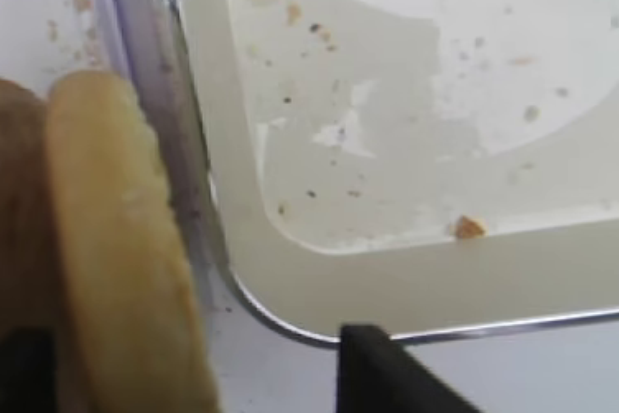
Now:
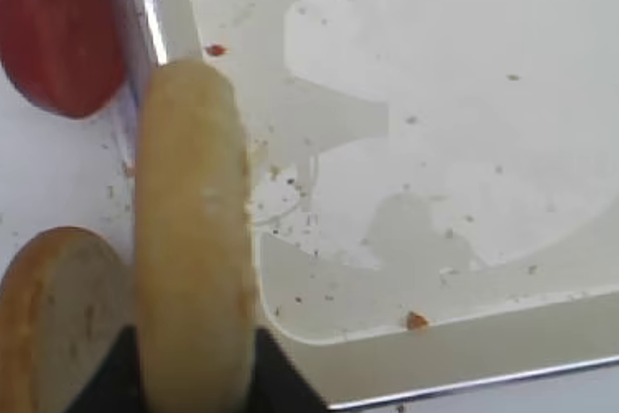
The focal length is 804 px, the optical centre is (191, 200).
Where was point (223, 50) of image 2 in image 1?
out of view
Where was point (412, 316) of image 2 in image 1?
[464, 222]
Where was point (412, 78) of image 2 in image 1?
out of view
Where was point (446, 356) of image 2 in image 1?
[508, 279]
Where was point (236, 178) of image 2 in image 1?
moved
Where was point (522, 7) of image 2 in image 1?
out of view
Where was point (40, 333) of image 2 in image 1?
out of view
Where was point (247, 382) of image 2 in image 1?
on the gripper
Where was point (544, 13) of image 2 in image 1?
out of view
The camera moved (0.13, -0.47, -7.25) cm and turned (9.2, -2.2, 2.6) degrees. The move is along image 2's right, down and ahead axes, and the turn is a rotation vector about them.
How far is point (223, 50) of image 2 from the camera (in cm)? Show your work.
In image 1: out of view, so can't triangulate
Depth by eye ≈ 23.9 cm
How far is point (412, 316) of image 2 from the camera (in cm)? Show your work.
In image 1: (464, 222)
Lens distortion: small
Without the rotation = (464, 222) rotated by (-9.2, 2.2, -2.6) degrees = (507, 340)
Shift in x = 507 - 412 = 95 px
Pixels from centre = 507 - 191 = 316 px
Depth = (focal length * move right - pixels from centre * move ahead) / shift = (804 * 0.13 - 316 * (-7.25)) / 95 = (104.52 - (-2291)) / 95 = 2395.52 / 95 = 25.2 cm
